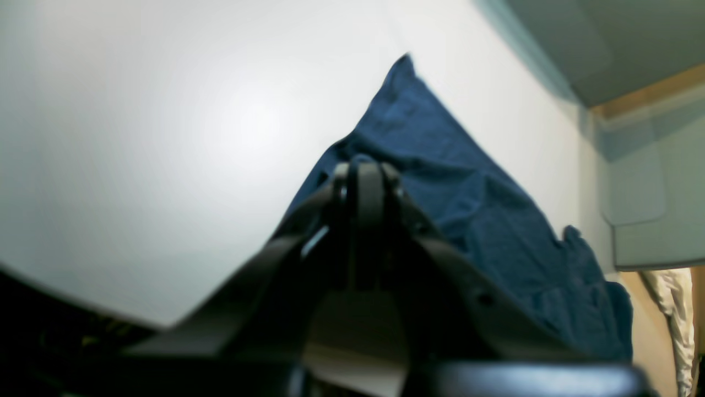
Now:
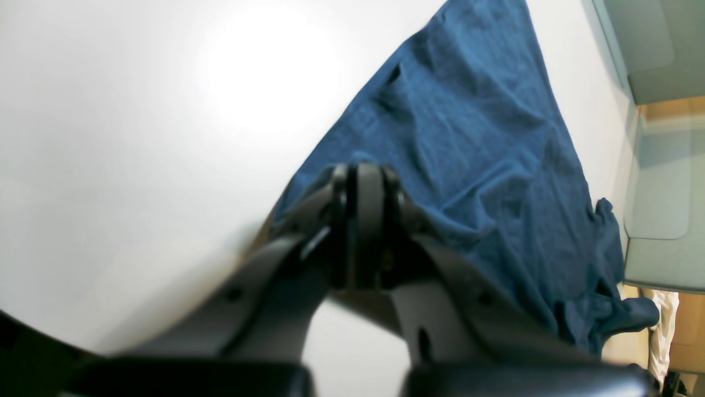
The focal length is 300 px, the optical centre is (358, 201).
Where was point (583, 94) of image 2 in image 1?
[523, 111]
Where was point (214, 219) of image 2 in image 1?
[226, 245]
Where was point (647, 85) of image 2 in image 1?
[594, 90]
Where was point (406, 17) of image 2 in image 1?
[346, 90]
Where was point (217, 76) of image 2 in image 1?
[219, 156]
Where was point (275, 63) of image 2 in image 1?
[255, 140]
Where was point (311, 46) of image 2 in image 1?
[278, 125]
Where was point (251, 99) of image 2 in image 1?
[242, 166]
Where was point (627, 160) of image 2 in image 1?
[588, 157]
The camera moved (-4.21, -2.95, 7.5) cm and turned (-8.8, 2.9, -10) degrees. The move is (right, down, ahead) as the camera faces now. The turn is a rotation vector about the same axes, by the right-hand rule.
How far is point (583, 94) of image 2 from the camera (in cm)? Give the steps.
Match in image 1: (523, 111)
Lens distortion: small
Corrected for the turn = (523, 111) rotated by (8.8, -2.9, 10) degrees = (529, 92)
Shift in x = 529 − 583 = -54 px
Pixels from centre = 529 − 358 = 171 px
Depth = (focal length × move right − pixels from centre × move ahead) ÷ shift = (300 × (-4.21) − 171 × 7.5) ÷ (-54) = (-1263 − 1282.5) ÷ (-54) = -2545.5 ÷ (-54) = 47.1 cm
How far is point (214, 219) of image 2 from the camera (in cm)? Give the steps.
Match in image 1: (226, 245)
Lens distortion: small
Corrected for the turn = (226, 245) rotated by (8.8, -2.9, 10) degrees = (206, 174)
Shift in y = 174 − 219 = -45 px
Pixels from centre = 174 − 201 = -27 px
Depth = (focal length × move down − pixels from centre × move ahead) ÷ shift = (300 × (-2.95) − (-27) × 7.5) ÷ (-45) = (-885 − (-202.5)) ÷ (-45) = -682.5 ÷ (-45) = 15.2 cm
